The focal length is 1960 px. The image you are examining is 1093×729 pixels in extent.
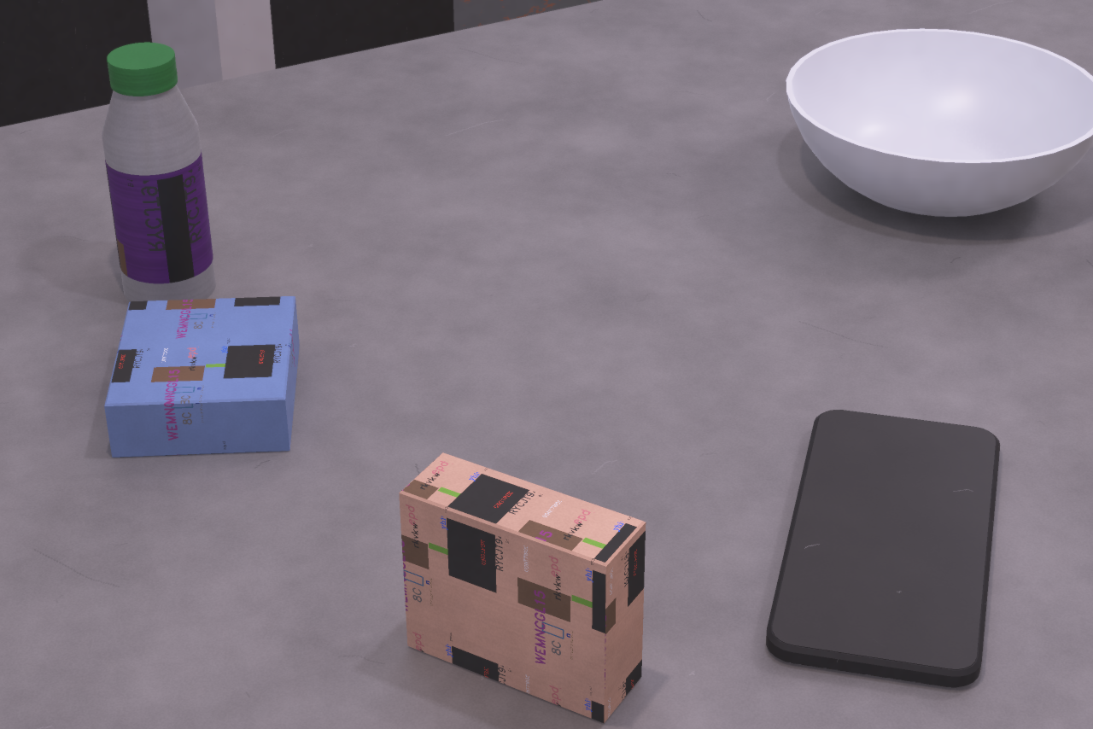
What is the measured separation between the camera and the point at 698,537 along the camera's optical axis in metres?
0.78

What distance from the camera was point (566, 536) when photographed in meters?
0.66

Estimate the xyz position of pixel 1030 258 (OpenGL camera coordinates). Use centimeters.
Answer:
(23.8, 5.2, -96.5)

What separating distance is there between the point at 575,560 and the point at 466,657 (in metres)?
0.08

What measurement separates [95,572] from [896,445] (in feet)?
1.08

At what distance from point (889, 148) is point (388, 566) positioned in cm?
42.9

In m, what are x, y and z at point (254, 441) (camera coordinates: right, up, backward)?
(-0.123, -0.032, -0.824)

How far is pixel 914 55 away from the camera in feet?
3.52

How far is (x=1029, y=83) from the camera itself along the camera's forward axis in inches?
41.42

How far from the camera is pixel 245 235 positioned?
0.99 metres

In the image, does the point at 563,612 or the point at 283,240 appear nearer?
the point at 563,612

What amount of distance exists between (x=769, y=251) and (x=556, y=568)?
0.35m

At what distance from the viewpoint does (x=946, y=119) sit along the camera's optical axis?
1069 mm

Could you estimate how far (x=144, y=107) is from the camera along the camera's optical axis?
877 millimetres

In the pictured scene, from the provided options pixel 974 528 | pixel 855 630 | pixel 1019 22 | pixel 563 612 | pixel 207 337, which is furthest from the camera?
pixel 1019 22

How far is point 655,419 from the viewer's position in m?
0.85

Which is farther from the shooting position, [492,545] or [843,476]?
[843,476]
